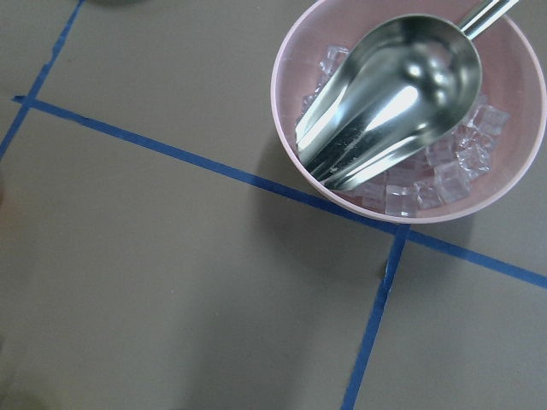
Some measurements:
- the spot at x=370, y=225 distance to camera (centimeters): 37
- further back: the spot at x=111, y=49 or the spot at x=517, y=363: spot at x=111, y=49
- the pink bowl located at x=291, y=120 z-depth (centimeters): 33
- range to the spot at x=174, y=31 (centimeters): 43
